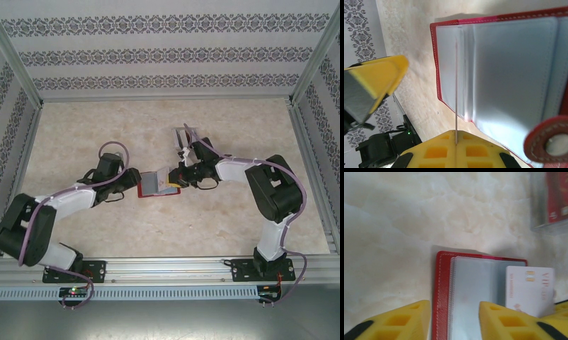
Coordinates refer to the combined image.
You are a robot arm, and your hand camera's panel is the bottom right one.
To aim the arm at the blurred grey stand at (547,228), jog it 15.5 cm to the right and 1.5 cm up.
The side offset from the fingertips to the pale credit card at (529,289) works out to 8.4 cm to the right.
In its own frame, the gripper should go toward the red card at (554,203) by 15.0 cm to the right and 5.4 cm up.
